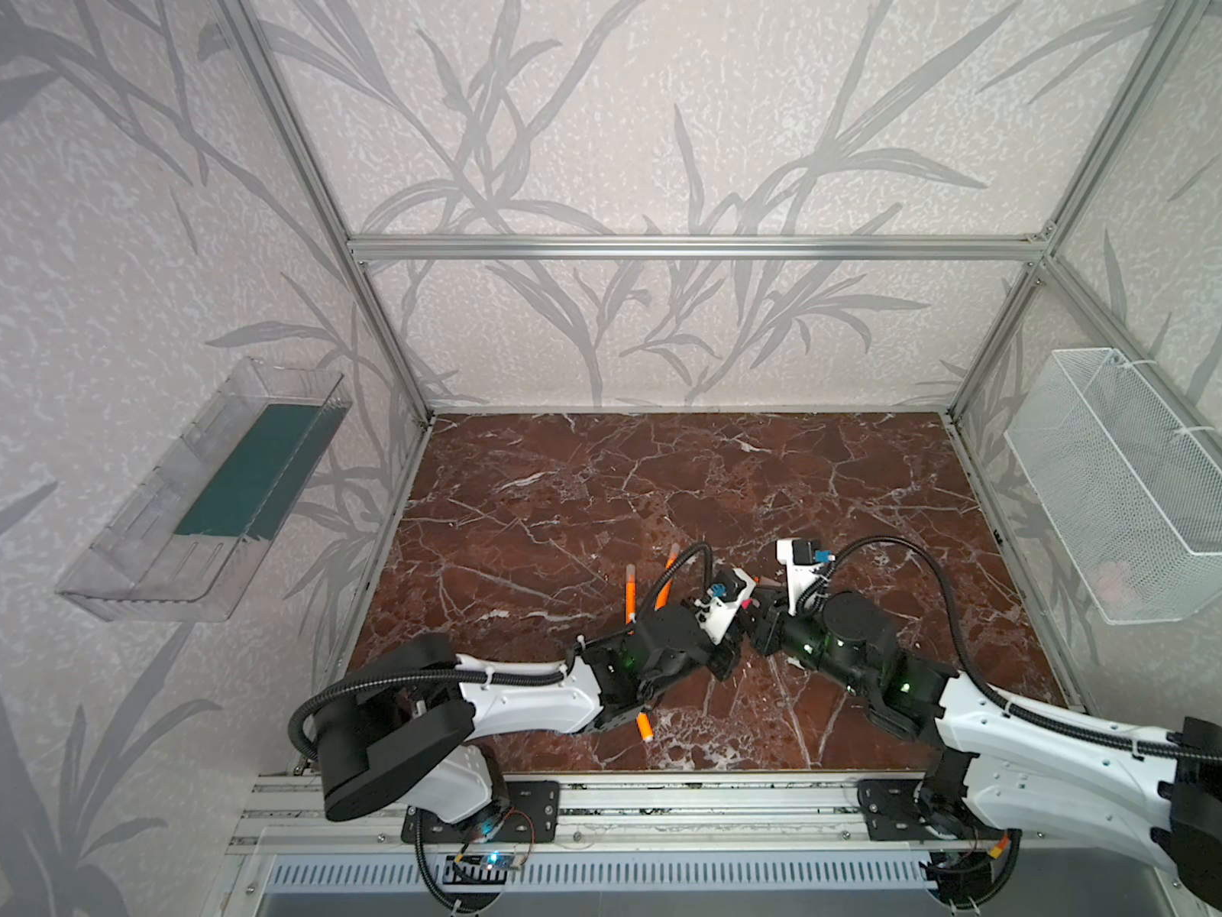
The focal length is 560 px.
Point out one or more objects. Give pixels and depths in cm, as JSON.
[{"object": "white wire mesh basket", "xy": [1156, 535], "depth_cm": 63.5}, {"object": "green circuit board", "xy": [495, 860], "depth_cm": 71.8}, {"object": "aluminium front rail", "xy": [601, 817], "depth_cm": 76.1}]
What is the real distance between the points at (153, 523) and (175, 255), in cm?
31.1
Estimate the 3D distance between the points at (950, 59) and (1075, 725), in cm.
83.9
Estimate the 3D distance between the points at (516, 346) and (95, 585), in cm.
73.7
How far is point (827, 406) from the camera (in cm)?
128.0
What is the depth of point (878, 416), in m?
1.235
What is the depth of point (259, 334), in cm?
79.8
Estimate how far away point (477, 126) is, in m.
0.840
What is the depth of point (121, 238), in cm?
59.0
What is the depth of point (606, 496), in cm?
109.4
